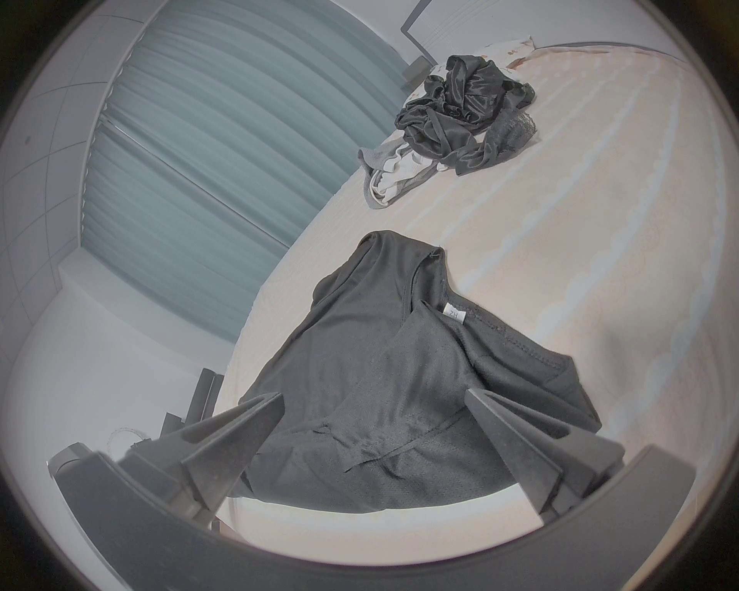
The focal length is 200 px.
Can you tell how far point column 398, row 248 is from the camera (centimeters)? 25.7
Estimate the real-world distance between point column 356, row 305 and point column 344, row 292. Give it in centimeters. 4.7
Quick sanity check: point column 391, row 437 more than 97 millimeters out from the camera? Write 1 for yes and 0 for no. 1
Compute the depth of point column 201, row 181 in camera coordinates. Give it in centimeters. 111.9
